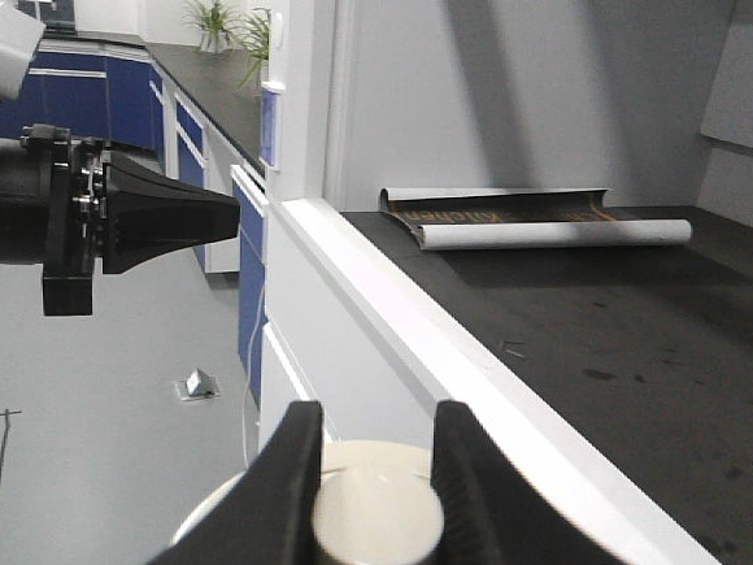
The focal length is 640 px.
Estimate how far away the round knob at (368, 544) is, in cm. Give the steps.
Actual size ≈ 1.9 cm
Opposite edges: (318, 544), (436, 544)
Apparent size = 436 − 318 = 118 px
Depth = focal length × actual size / apparent size = 640 × 1.9 / 118 = 10.3 cm
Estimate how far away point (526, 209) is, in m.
1.02
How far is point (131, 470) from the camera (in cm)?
158.7
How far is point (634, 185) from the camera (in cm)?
116.5
